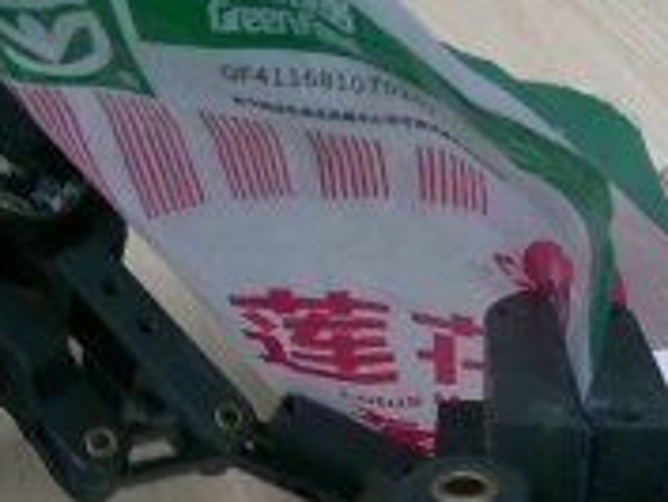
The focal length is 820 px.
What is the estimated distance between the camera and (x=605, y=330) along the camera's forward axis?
0.306 feet

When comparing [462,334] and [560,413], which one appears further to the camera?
[462,334]

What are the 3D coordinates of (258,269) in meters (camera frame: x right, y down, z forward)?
(-0.010, 0.003, 0.124)

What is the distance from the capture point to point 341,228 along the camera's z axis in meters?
0.116

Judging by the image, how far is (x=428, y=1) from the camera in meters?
0.392

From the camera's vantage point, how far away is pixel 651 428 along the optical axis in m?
0.073

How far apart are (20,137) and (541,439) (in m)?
0.123

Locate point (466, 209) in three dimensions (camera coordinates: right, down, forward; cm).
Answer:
(1.7, -0.5, 10.3)

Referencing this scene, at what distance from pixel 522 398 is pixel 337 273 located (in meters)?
0.048

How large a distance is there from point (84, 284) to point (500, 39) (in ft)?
0.821

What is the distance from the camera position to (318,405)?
6.47 inches

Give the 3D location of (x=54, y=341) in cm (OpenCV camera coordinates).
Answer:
(-5.0, 1.7, 16.2)

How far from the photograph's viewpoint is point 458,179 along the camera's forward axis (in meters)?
0.099

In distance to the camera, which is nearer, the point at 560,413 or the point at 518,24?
the point at 560,413

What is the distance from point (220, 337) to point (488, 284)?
0.601 ft

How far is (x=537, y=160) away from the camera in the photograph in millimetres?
88

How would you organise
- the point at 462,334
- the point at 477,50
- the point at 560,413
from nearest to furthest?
1. the point at 560,413
2. the point at 462,334
3. the point at 477,50

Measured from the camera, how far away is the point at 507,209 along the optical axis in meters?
0.100

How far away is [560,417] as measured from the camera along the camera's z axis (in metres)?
0.076

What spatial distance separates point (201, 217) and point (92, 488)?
2.75 inches

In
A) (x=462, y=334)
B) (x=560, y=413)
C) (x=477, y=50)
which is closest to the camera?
(x=560, y=413)
